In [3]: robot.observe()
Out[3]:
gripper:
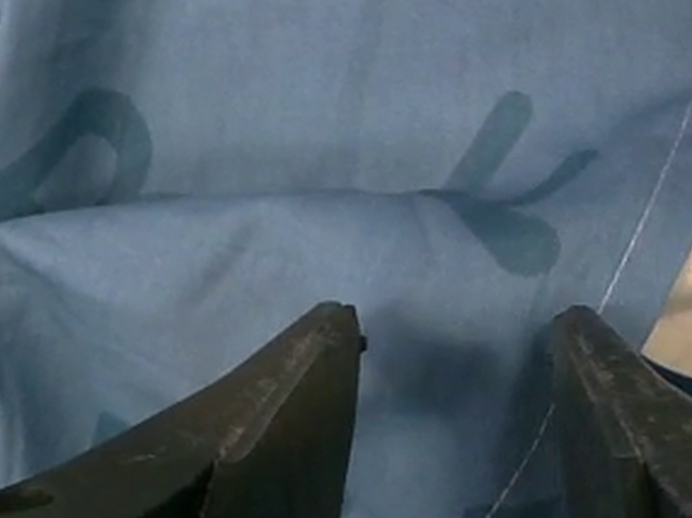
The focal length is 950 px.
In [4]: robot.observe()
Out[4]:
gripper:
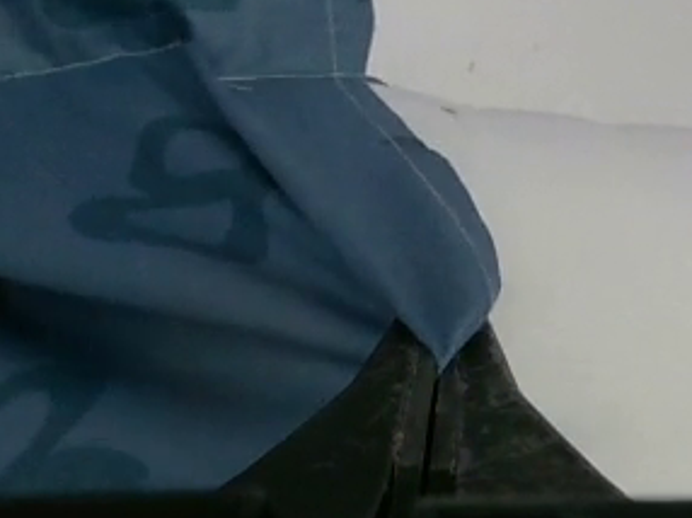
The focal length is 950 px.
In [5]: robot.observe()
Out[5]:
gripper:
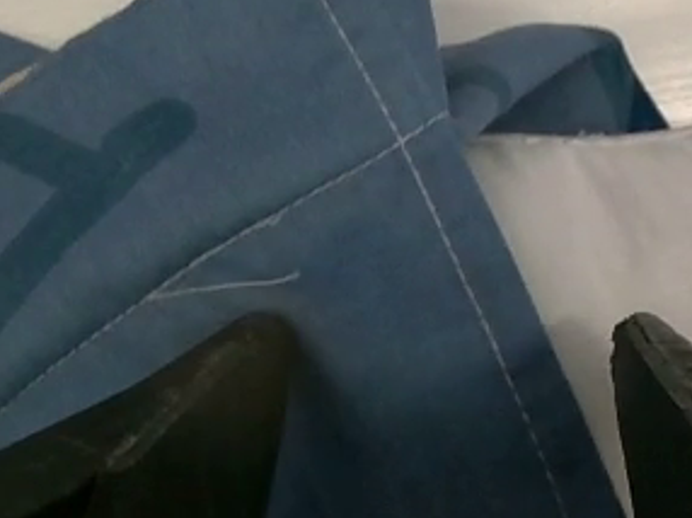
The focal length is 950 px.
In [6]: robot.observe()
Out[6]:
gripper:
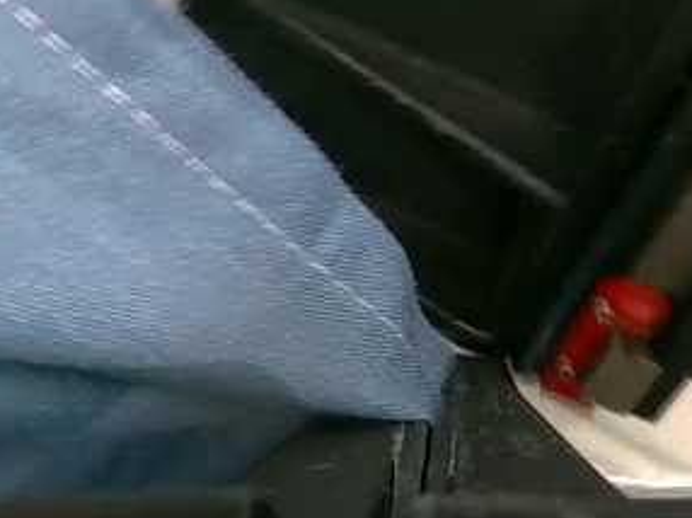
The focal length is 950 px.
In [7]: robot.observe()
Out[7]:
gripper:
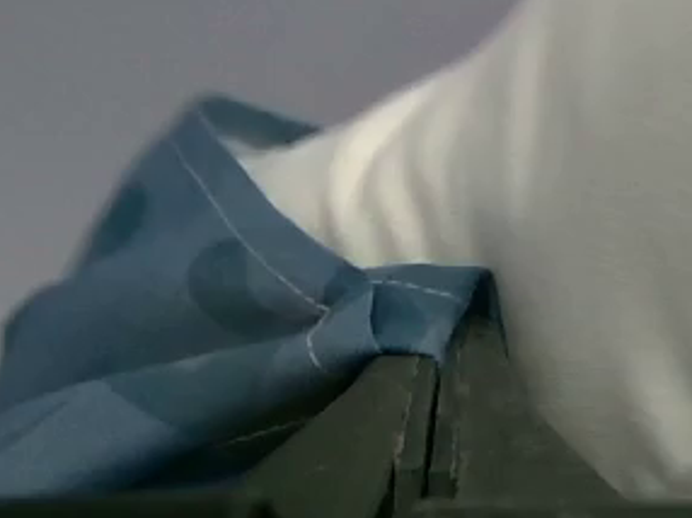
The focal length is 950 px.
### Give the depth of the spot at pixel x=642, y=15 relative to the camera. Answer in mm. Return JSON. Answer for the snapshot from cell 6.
{"value_mm": 99}

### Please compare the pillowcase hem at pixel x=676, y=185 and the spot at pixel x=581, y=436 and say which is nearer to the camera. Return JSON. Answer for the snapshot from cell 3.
{"value": "spot at pixel x=581, y=436"}

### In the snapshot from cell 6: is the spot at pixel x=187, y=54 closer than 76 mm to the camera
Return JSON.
{"value": false}

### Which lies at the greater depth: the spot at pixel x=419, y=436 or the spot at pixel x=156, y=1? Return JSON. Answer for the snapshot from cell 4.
{"value": "spot at pixel x=156, y=1"}

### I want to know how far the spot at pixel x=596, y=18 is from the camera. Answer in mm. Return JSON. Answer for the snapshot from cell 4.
{"value_mm": 522}

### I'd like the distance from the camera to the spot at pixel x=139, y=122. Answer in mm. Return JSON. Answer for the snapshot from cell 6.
{"value_mm": 112}

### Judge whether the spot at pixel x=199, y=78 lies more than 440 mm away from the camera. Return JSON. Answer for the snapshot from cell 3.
{"value": false}

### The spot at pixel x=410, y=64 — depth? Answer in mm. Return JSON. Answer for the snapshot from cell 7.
{"value_mm": 733}

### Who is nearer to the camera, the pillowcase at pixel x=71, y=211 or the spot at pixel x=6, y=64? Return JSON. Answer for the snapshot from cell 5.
{"value": "pillowcase at pixel x=71, y=211"}

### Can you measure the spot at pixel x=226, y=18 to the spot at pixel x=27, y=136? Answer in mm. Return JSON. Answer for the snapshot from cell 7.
{"value_mm": 142}

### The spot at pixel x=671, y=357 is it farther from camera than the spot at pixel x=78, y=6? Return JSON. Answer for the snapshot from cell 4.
{"value": true}

